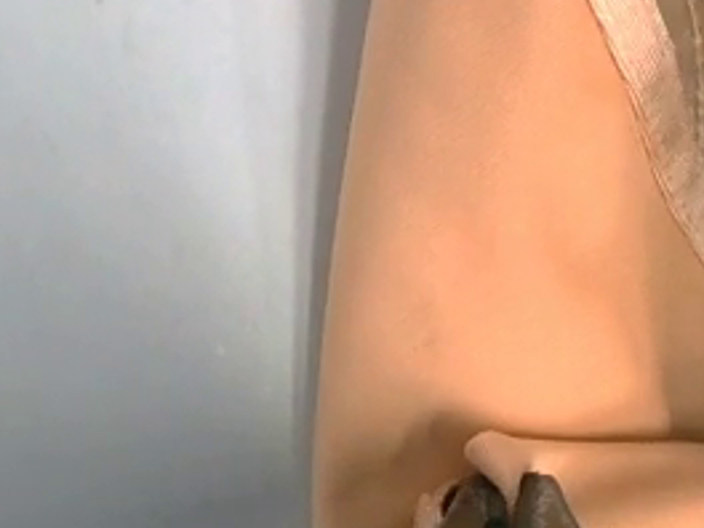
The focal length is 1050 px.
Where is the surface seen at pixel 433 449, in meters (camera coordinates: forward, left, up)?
(0.140, -0.011, -0.025)

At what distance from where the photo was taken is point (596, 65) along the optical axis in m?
0.14

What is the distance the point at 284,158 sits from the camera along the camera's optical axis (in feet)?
0.43

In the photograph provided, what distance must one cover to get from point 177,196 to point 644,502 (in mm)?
82

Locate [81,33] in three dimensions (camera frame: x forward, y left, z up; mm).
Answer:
(119, 28, 24)

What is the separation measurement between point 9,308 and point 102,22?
3.2cm

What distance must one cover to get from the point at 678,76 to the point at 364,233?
0.180 feet

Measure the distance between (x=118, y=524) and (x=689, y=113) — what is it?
97mm

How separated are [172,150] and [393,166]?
0.085ft

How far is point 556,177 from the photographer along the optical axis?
141 millimetres

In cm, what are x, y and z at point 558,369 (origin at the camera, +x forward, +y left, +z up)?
(14.8, -3.0, -1.5)

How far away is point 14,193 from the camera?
0.382 feet

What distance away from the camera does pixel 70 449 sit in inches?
4.75

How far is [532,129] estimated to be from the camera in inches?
5.41

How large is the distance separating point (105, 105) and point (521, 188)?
2.06 inches

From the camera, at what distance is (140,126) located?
0.401 feet

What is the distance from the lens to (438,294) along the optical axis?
0.14m

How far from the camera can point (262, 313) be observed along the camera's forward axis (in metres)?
0.13
